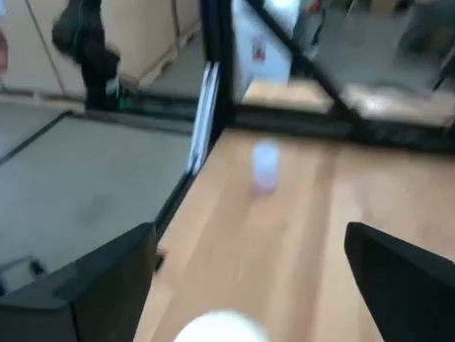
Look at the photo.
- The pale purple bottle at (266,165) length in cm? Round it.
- About 7 cm, I think.
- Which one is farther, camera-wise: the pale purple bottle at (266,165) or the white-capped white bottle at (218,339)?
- The pale purple bottle, it's more distant.
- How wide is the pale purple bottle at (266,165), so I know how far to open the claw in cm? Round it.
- Approximately 3 cm.
